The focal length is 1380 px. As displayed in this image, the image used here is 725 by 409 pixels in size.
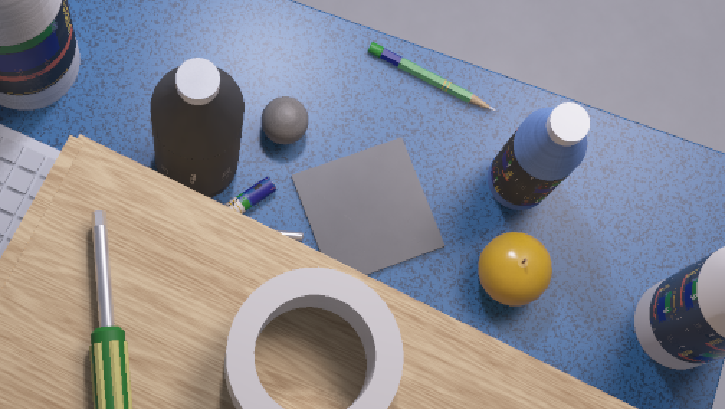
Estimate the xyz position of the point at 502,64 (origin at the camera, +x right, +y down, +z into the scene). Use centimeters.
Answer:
(20.3, -20.3, 200.0)

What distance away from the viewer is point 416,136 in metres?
1.180

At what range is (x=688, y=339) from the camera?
1066 mm

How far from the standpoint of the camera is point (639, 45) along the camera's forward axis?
203.2cm

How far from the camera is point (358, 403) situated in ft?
2.806

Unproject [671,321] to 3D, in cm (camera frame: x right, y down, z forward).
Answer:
(24.0, 9.1, 107.9)

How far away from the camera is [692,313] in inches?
40.65

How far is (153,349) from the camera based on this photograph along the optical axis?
89.6 cm

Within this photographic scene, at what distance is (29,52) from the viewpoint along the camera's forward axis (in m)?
1.021

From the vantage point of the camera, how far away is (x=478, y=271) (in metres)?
1.133

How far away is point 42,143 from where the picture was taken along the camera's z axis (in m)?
1.127

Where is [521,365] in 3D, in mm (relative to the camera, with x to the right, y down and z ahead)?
(106, 107, 922)
